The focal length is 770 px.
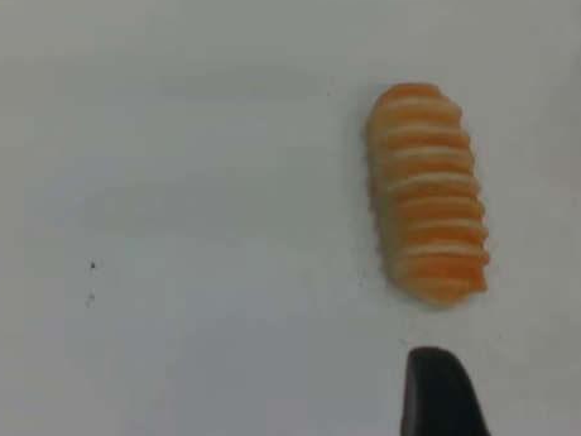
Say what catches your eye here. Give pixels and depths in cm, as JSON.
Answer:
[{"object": "bread", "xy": [427, 192], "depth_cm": 46.6}]

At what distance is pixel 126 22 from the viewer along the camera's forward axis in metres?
0.548

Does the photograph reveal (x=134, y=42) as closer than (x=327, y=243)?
No

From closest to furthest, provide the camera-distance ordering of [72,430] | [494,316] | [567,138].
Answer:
[72,430] < [494,316] < [567,138]

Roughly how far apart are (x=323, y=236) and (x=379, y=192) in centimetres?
4.5

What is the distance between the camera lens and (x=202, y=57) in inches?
21.30

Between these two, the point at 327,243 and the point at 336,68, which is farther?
the point at 336,68

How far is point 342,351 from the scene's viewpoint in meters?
0.464

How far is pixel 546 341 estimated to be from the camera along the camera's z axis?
47.8cm

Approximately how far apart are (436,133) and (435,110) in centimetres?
1.8

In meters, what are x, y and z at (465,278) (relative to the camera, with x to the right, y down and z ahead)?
(0.101, 0.035, 0.452)

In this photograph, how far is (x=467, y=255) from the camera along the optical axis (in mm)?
454

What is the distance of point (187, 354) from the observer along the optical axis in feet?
1.497

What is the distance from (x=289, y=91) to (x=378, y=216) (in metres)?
0.109

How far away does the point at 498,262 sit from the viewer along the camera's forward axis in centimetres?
49.6

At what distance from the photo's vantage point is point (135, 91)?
0.525 meters

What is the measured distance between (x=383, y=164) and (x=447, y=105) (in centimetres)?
5.9

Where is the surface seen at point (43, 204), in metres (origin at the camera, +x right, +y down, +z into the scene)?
(-0.156, -0.009, 0.487)
